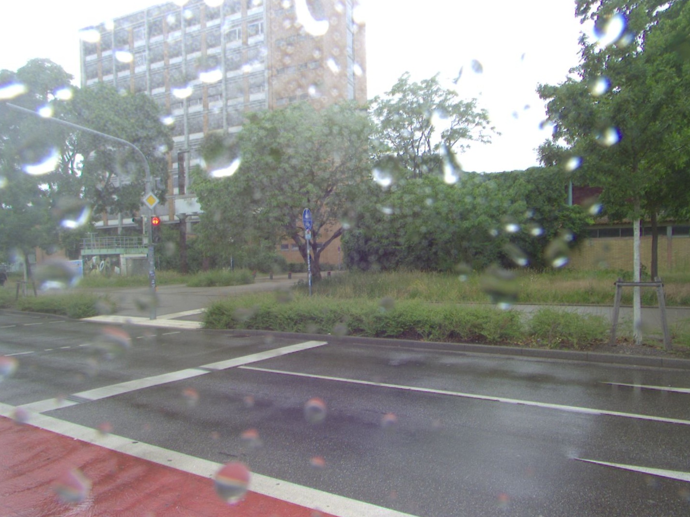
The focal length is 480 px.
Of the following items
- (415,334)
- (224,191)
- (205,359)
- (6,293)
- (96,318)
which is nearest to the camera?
(205,359)

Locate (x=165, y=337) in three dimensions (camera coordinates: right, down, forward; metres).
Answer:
(-4.20, 1.78, 10.99)

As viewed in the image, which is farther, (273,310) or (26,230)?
(26,230)

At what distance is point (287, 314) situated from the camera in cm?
1119

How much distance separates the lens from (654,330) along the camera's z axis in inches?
392

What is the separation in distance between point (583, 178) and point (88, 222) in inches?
1696

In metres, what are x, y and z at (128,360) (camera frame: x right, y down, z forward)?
(-3.78, 1.71, 8.11)

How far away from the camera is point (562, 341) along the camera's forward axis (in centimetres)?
851

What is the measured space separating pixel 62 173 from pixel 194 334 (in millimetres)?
38775

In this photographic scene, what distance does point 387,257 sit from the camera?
2913cm

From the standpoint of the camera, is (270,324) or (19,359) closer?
(19,359)

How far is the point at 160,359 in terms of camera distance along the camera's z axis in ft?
26.6

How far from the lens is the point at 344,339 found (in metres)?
10.1

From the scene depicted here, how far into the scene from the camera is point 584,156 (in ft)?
27.4

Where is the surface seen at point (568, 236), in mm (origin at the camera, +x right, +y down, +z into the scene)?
(11776, -1080, 25567)

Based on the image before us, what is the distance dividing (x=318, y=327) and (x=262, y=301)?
2181 mm

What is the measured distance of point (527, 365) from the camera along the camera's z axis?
7615mm

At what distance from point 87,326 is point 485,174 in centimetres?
2190

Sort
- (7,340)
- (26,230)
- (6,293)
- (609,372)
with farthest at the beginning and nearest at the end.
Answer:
1. (6,293)
2. (26,230)
3. (7,340)
4. (609,372)

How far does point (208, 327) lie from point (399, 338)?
5.42 meters

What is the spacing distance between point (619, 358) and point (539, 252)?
1916 centimetres

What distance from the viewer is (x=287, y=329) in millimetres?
11090

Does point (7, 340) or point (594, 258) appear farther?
point (594, 258)
